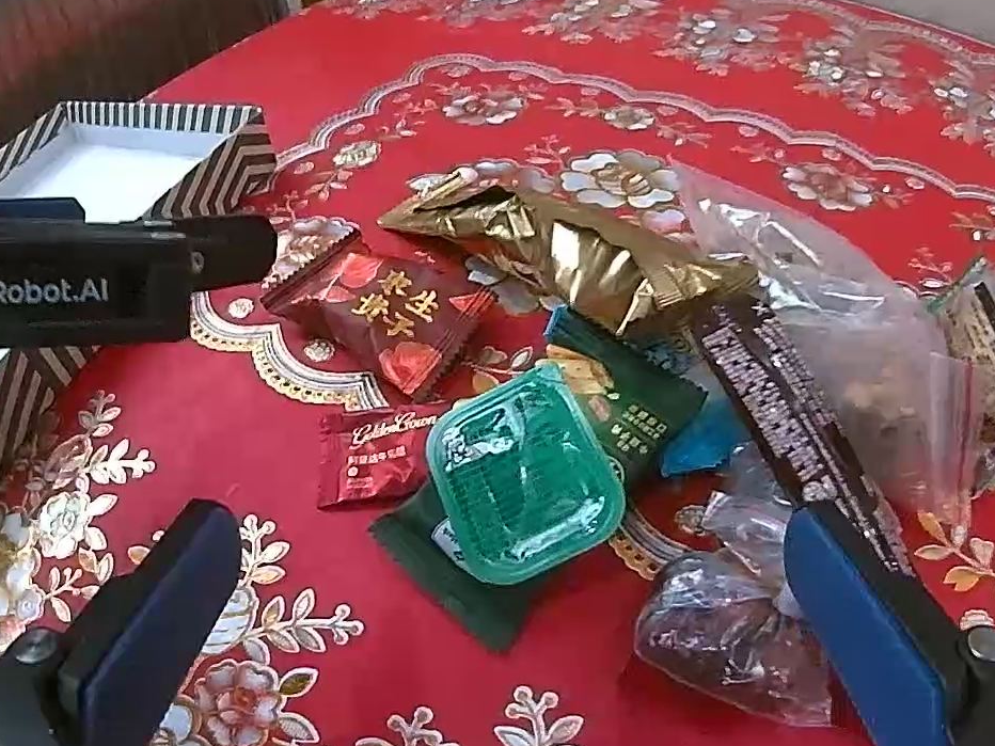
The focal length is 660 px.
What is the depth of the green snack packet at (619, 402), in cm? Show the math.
Physical size ≈ 4.7 cm
Edges: (549, 346), (669, 442)
Size in pixels = √((669 − 549)² + (442 − 346)²) = 154 px
Depth = focal length × physical size / size in pixels = 660 × 4.7 / 154 = 20.1 cm
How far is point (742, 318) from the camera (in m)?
0.15
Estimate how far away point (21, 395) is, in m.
0.21
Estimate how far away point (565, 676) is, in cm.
15.7
